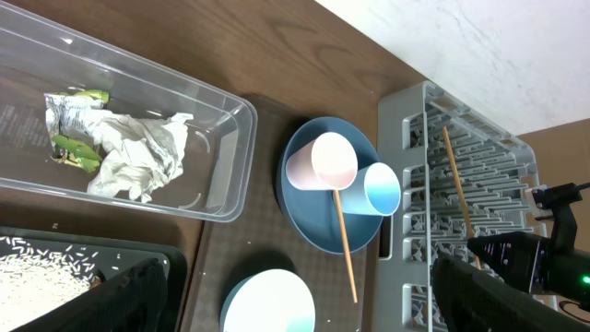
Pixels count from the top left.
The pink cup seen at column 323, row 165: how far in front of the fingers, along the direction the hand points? 10.9in
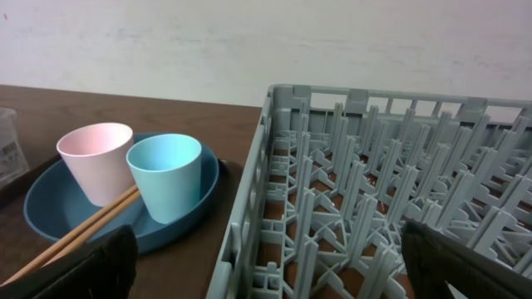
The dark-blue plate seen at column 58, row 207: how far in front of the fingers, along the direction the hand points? 6.9in
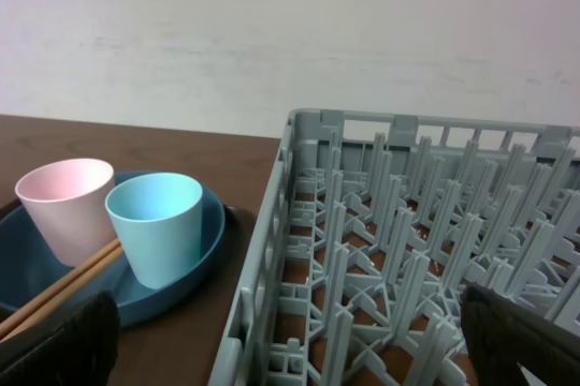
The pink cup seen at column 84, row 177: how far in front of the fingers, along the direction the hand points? 9.1in
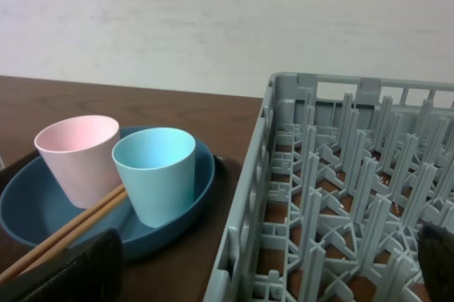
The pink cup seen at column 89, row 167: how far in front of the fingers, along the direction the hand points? 7.1in
